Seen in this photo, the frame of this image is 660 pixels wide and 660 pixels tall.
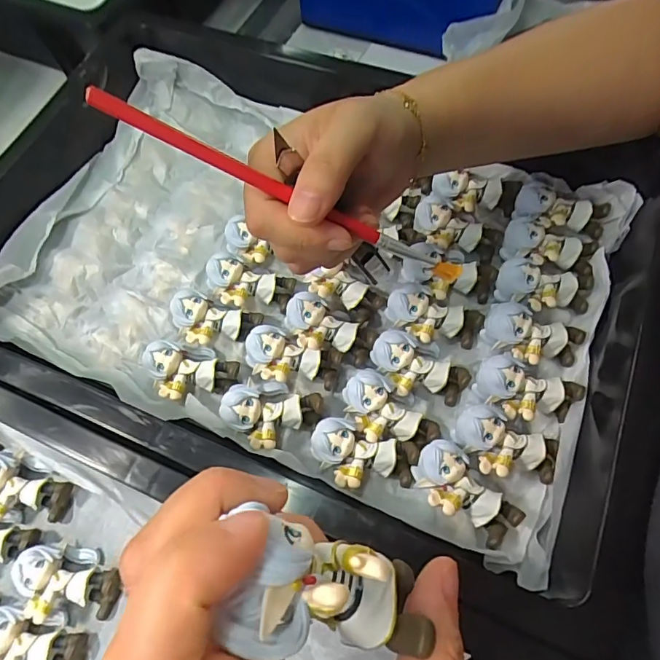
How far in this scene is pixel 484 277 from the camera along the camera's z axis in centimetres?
33.8

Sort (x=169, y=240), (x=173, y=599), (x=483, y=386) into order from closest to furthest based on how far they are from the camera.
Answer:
1. (x=173, y=599)
2. (x=483, y=386)
3. (x=169, y=240)

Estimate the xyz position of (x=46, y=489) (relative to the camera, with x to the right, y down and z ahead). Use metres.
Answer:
(-0.185, 0.104, 0.314)

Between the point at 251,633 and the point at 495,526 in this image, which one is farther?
the point at 495,526

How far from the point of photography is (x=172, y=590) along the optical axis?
0.089m

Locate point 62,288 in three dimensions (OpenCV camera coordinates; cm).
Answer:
(-20.1, -3.1, 36.2)

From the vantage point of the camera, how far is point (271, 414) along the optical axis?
29.5 cm

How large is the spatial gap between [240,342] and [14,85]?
0.390 metres

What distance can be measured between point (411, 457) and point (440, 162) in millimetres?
169

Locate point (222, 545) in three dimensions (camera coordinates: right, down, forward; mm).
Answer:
(-21, 43, 96)

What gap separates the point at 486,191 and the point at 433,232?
5.0cm

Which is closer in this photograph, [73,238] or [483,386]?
[483,386]

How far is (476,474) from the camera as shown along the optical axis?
29.4 cm

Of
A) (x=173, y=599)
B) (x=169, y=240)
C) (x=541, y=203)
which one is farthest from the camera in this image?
(x=169, y=240)

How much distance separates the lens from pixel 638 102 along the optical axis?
0.278 meters

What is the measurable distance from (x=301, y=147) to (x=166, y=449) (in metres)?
0.163

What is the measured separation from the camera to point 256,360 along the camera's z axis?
313 millimetres

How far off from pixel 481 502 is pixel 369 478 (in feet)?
0.217

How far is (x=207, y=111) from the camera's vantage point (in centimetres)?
41.4

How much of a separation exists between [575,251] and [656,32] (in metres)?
0.130

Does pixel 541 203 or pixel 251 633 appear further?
pixel 541 203

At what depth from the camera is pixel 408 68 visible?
48.4cm

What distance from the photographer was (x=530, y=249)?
33.3 centimetres
